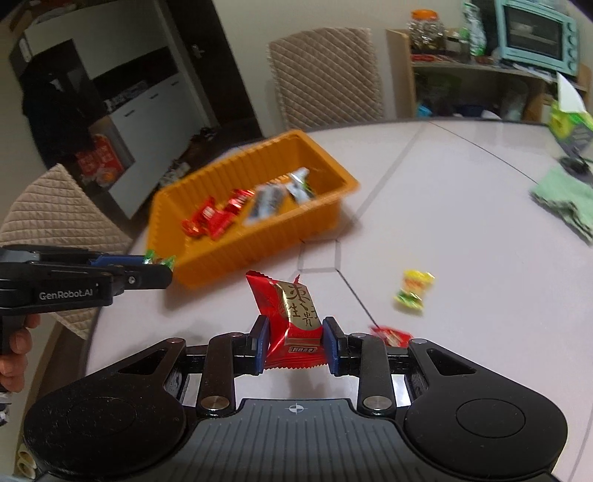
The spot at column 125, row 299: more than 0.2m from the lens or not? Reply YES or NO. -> YES
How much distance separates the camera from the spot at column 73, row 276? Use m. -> Its depth is about 0.114m.
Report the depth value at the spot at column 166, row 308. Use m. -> 0.340m, roughly.
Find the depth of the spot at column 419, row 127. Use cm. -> 48.3cm.
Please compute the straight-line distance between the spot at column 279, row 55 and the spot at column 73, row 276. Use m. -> That's roughly 1.138m.
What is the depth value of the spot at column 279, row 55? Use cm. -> It's roughly 90.1cm from the lens.
